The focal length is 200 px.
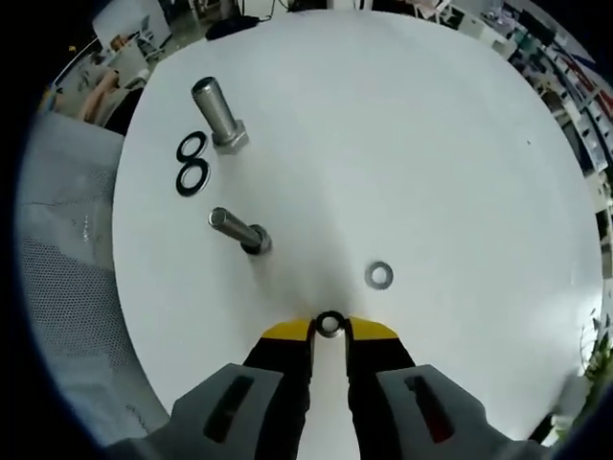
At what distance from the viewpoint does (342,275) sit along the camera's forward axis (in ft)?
0.422

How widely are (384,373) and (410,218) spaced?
10.9cm

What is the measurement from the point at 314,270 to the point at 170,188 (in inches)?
5.65

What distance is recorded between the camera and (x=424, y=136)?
158mm

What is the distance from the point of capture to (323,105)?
0.531 ft

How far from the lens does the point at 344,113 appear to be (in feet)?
0.525

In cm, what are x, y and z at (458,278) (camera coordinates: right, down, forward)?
(10.7, 3.8, 12.9)

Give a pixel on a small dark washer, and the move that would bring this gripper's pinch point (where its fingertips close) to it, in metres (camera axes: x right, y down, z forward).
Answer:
[329,324], offset (-0.005, 0.005, -0.007)

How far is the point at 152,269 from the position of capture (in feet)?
0.407

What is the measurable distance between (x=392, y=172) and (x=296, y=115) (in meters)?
0.097

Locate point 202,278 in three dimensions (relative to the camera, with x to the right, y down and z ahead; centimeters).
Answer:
(-8.5, 3.5, 12.5)

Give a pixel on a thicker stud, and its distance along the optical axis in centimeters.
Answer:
(215, 113), 10.8 centimeters

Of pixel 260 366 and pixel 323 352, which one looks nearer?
pixel 260 366

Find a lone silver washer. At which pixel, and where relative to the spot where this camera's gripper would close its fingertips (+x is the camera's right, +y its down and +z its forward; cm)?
(379, 275), offset (2.8, -2.5, 0.1)

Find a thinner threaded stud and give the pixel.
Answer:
[239, 230]

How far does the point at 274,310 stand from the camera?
0.122 m

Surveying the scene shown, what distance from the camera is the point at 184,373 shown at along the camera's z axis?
0.105 m

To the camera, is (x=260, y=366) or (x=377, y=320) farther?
(x=377, y=320)

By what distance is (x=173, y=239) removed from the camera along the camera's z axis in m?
0.131

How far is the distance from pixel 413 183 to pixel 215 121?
157 millimetres
